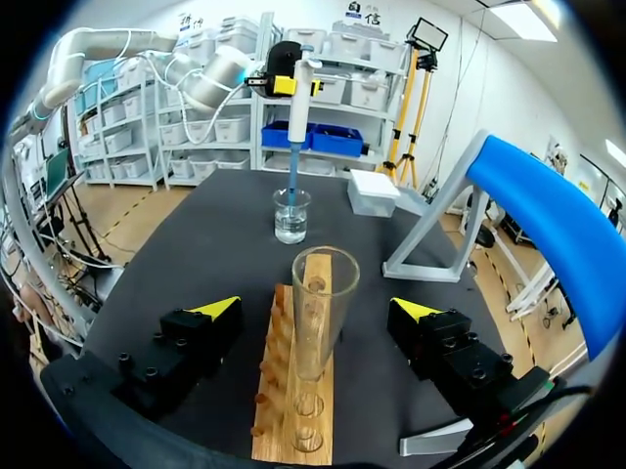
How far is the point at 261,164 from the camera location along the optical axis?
1.800 meters

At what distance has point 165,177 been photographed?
1.888 metres

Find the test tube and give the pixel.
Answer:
(323,323)

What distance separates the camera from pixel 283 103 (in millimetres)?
1413

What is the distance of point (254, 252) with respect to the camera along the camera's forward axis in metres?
0.347

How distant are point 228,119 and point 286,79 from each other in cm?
169.7

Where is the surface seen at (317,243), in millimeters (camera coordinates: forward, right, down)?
(384, 0, 30)

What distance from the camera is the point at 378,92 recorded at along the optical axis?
1295mm

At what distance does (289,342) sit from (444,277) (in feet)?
0.961

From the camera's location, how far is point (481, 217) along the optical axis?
0.801 ft

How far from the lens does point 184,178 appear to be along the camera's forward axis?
6.354 ft

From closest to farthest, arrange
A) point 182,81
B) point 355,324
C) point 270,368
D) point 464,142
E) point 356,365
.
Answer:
point 270,368 → point 356,365 → point 355,324 → point 182,81 → point 464,142

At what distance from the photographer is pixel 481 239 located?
3.955 ft

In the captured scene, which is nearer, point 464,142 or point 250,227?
point 250,227

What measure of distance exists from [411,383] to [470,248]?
0.783ft

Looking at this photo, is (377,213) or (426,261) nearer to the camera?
(426,261)

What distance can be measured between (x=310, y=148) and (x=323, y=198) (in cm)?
126.3

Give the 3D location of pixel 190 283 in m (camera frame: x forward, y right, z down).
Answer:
(0.272, -0.199, 0.088)
